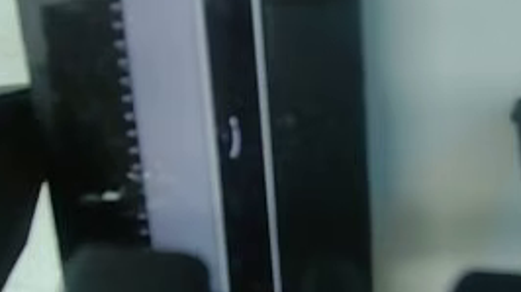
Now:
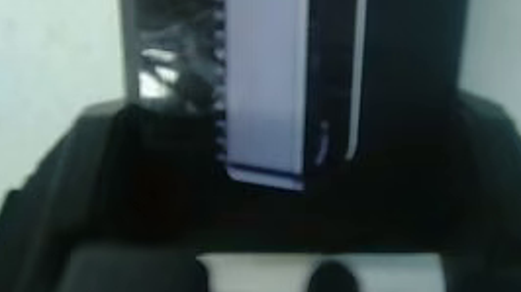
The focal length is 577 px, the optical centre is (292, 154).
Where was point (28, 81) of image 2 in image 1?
out of view
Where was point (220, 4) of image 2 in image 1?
moved
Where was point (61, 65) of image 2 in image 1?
out of view
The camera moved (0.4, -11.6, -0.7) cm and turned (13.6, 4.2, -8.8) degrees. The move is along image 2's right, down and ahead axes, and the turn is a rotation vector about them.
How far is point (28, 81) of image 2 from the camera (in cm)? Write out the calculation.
Match in image 1: out of view, so can't triangulate
Depth by eye ≈ 13.1 cm
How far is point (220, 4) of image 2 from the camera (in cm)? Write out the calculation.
Match in image 1: it moved, so can't triangulate
Depth by eye ≈ 8.9 cm
